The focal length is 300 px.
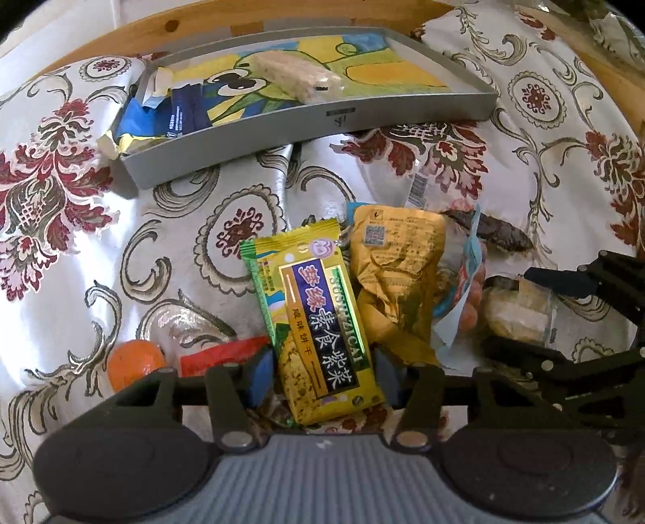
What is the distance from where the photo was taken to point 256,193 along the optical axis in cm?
19.5

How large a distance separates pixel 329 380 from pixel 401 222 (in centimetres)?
10.3

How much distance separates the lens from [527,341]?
153 mm

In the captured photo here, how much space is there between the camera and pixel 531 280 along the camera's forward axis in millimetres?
172

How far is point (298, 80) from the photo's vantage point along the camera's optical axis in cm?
22.5

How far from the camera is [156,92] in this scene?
0.830ft

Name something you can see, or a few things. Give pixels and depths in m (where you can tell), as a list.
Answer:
- pale clear-wrapped cake bar (298, 79)
- floral white-and-maroon cloth (169, 226): 0.201 m
- yellow-green foil seaweed-cracker packet (319, 323): 0.153 m
- shallow grey rectangular tray (323, 117): 0.203 m

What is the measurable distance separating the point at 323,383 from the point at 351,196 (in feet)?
0.41

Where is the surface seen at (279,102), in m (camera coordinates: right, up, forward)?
(-0.044, 0.172, 0.251)

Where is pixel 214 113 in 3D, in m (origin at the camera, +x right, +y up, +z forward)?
(-0.108, 0.161, 0.243)

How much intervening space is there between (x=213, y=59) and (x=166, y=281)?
32.8cm

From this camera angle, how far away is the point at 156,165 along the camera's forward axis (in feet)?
0.60

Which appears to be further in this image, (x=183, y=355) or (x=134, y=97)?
(x=134, y=97)

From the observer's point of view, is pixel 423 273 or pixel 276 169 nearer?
pixel 423 273

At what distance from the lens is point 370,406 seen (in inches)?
5.84

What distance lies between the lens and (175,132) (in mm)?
209

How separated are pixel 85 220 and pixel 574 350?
0.37 m

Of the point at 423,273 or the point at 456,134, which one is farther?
the point at 456,134
